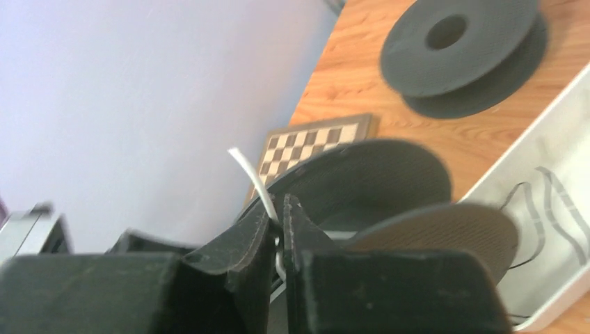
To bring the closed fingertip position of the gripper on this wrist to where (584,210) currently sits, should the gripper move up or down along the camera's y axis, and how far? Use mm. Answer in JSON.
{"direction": "down", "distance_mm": 25}

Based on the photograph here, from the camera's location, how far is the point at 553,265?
283 millimetres

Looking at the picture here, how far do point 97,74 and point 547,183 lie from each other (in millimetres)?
663

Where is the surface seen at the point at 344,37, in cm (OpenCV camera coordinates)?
(12.1, -29.3, 68.5)

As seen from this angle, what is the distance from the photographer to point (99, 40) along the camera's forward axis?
0.506 metres

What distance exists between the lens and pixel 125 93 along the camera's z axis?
0.542 metres

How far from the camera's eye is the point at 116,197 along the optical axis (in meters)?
0.567

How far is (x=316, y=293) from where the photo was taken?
0.031m

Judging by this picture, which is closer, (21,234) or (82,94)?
(21,234)

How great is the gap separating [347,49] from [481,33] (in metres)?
0.331

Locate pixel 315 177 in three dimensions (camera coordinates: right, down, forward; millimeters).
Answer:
(15, 7, 186)

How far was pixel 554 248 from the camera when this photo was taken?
28.8 centimetres

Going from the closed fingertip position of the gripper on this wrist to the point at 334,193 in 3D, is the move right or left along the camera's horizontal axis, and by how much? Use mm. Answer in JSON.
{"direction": "right", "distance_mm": 34}

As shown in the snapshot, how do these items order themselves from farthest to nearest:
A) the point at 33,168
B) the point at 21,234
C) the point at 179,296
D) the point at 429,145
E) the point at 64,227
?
the point at 33,168 → the point at 429,145 → the point at 64,227 → the point at 21,234 → the point at 179,296

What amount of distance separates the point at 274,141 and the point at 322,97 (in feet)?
0.471

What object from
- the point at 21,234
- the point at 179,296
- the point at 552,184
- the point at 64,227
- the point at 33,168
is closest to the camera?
the point at 179,296

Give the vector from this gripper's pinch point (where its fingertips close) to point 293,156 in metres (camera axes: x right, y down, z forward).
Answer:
(0.010, -0.036, 0.453)

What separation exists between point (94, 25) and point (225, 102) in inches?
10.34

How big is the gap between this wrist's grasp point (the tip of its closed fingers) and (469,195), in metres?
0.228

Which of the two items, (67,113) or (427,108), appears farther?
(67,113)

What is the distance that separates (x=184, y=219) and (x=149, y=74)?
12.05 inches

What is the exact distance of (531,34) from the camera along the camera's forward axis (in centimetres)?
38.0

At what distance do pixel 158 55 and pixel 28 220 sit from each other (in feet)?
1.569

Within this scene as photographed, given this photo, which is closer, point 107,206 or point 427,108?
point 427,108

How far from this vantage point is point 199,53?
604mm

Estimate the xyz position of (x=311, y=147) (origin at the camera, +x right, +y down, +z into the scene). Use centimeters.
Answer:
(3.7, -3.3, 57.3)

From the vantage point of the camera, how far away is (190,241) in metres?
0.672
